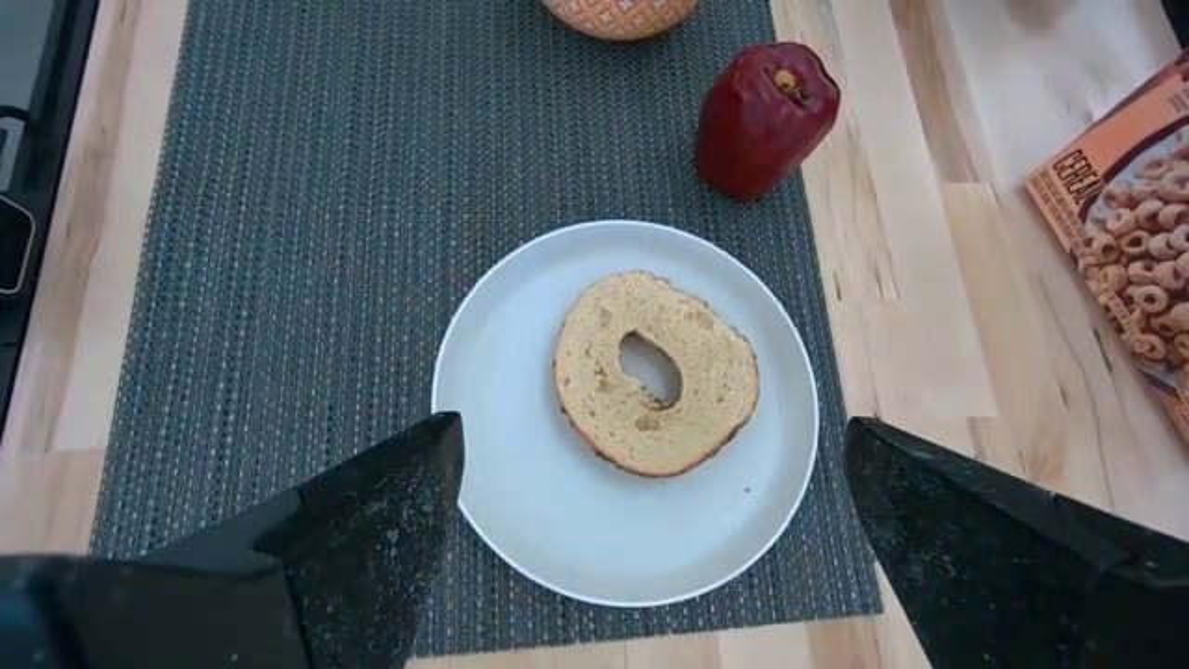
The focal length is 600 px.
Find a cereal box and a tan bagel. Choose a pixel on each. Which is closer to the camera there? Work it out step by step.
Cereal box: pixel (1108, 188), depth ≈ 34.4 cm
Tan bagel: pixel (658, 439), depth ≈ 28.7 cm
Comparison: 28.7 < 34.4
Closer: tan bagel
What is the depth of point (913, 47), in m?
0.42
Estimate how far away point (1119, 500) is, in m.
0.33
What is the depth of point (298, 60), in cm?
35.5
